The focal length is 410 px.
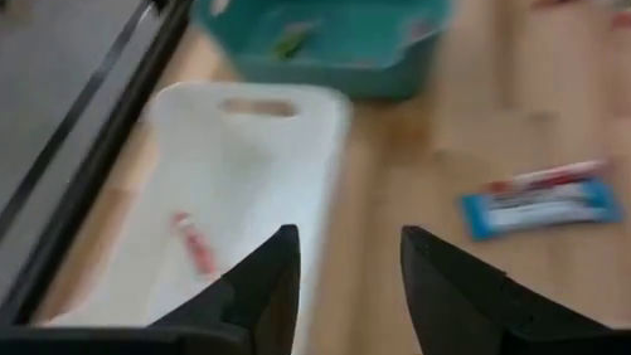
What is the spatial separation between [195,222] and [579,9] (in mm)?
386

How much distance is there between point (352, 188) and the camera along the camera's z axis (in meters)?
0.313

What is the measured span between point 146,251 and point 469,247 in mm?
220

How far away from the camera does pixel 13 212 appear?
56.97 inches

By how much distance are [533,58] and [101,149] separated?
383 millimetres

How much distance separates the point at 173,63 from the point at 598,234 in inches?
15.70

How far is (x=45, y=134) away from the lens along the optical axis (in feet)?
5.406

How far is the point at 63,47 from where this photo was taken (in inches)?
75.43

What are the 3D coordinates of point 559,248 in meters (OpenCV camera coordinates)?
(0.160, 0.047, 0.266)

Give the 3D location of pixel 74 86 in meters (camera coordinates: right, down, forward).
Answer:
(-1.053, -0.399, 1.763)

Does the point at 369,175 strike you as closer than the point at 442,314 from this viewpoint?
No

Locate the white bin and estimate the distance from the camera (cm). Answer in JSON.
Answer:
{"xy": [237, 180], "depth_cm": 32.5}

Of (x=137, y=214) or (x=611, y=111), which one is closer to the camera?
(x=137, y=214)

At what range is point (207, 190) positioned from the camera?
324 millimetres

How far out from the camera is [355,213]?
302 millimetres

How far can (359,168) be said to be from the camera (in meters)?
0.322

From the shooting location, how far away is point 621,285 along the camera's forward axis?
0.819 feet

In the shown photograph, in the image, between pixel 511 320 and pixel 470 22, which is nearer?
pixel 511 320
